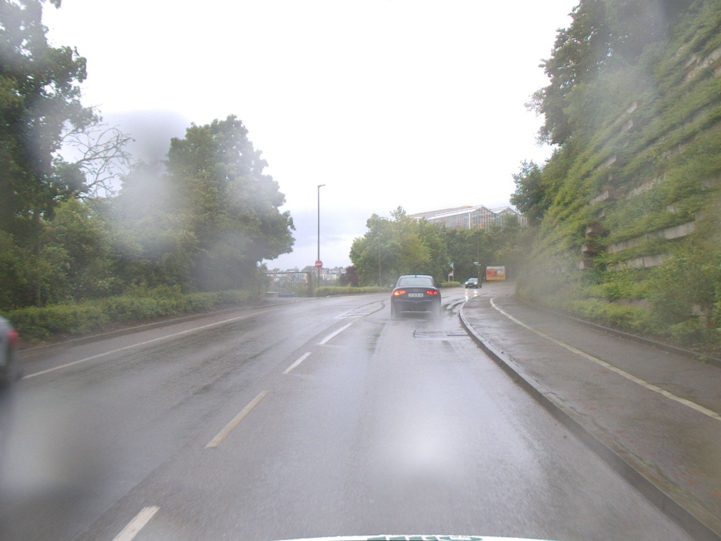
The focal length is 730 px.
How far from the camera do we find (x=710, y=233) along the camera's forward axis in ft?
43.0

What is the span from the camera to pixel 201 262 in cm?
2718

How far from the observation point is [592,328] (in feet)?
53.1

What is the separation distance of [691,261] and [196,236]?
53.5 feet

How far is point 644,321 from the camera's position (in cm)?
1376

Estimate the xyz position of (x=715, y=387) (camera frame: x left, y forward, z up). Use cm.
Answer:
(-404, 816, -128)

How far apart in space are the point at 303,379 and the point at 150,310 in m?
10.6

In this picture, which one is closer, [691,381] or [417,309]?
[691,381]

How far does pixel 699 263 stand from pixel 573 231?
13.1 metres

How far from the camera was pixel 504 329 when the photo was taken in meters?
17.1

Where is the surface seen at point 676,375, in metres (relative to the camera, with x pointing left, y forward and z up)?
(-4.04, 9.19, -1.28)

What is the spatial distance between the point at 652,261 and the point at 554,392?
11.8 m

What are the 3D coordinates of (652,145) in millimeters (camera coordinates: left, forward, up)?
(-8990, 22089, 3664)

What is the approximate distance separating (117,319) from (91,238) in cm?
216

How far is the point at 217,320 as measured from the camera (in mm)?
22272

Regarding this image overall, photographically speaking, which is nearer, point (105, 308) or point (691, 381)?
point (691, 381)

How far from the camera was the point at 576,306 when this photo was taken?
19.5 m

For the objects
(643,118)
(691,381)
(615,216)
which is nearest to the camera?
(691,381)

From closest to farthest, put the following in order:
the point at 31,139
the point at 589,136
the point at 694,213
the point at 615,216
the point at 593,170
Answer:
the point at 31,139 → the point at 694,213 → the point at 615,216 → the point at 593,170 → the point at 589,136

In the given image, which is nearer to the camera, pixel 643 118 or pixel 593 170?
pixel 643 118

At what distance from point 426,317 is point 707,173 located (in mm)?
11572

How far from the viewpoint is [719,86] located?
1633cm

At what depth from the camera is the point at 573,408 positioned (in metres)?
7.25
